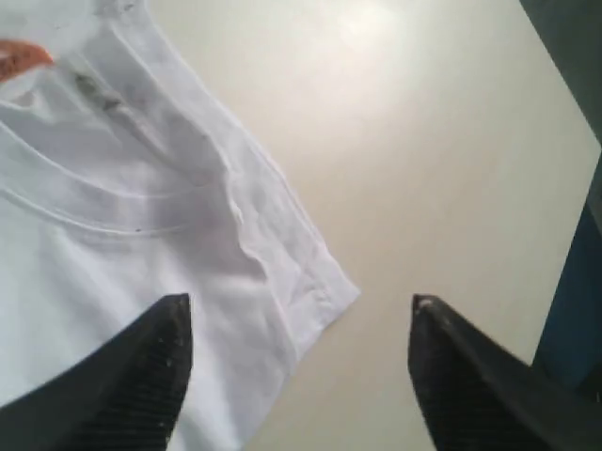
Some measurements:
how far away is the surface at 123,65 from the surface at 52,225 roughly 8.8 centimetres
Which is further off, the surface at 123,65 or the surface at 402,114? the surface at 402,114
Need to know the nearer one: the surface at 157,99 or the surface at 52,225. the surface at 52,225
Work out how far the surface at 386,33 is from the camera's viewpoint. roughly 38.4 centimetres
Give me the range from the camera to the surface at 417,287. roughly 35.2 centimetres
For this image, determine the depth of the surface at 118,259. roughly 21.6 centimetres
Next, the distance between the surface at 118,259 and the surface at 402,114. roughly 25.4 centimetres
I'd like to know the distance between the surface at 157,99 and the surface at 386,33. roughly 22.1 centimetres
